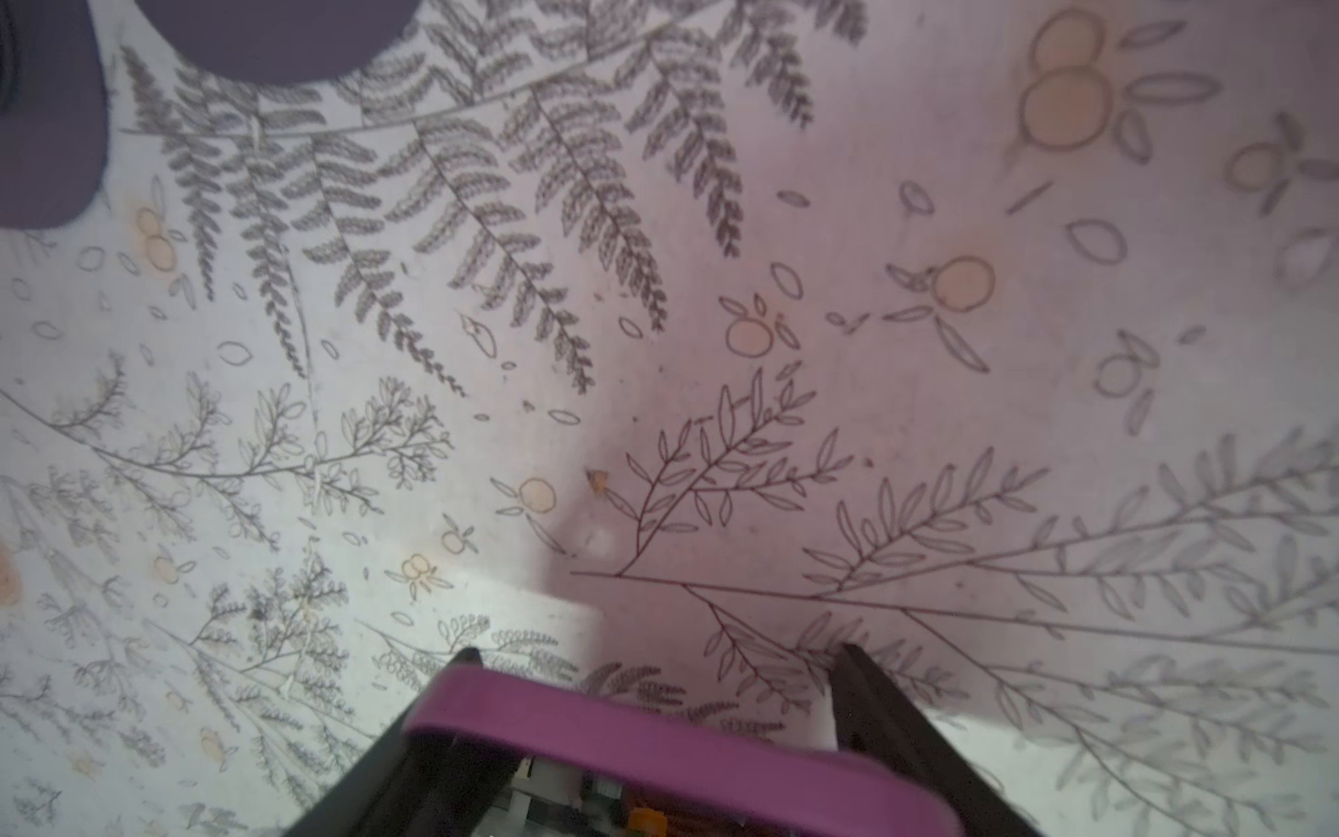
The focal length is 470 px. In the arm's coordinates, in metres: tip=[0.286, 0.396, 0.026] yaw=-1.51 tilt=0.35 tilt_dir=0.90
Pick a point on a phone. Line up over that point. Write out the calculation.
Phone: at (653, 740)
Where the gripper would land: (669, 639)
Gap right in the image ≈ 0.008 m, after correcting for the viewing angle (in raw pixels, the point is left of the landing spot)
Gap up in the image ≈ 0.023 m, after correcting for the viewing angle (in raw pixels, the point is below the landing spot)
Image right, in the arm's axes = (cos(yaw), sin(yaw)) = (cos(-1.51), sin(-1.51)) = (0.061, -0.998)
Image up, in the arm's axes = (-sin(yaw), cos(yaw)) = (0.998, 0.061)
Move = gap right × image right + gap up × image up = 0.008 × (0.061, -0.998) + 0.023 × (0.998, 0.061) = (0.023, -0.007) m
Goal = tip + move = (0.286, 0.396) + (0.023, -0.007) = (0.309, 0.389) m
Length of the move = √(0.023² + (-0.007)²) = 0.024 m
Lined up already (within 0.02 m)? 0.024 ≥ 0.02, so no
